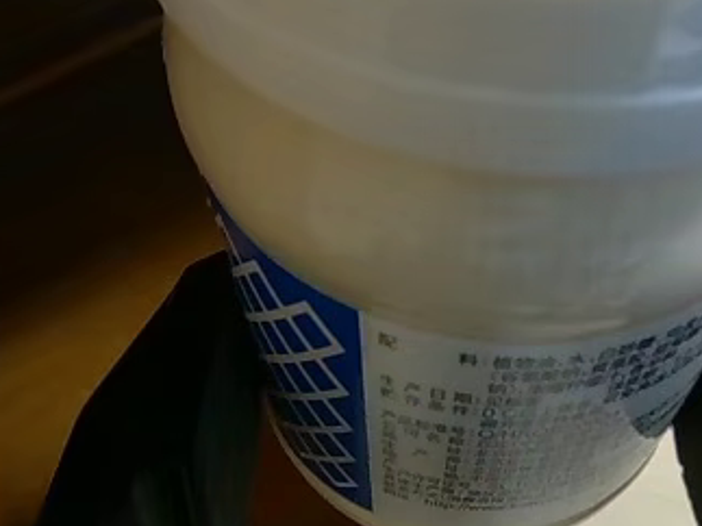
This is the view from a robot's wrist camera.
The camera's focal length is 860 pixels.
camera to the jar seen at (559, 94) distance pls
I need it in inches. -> ~2.0 inches
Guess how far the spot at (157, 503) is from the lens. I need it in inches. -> ~2.9 inches
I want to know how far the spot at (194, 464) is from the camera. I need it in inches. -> ~3.0 inches
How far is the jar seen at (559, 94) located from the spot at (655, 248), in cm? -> ~1.4 centimetres
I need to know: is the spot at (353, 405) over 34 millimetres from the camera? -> yep
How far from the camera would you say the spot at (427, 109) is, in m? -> ~0.053 metres
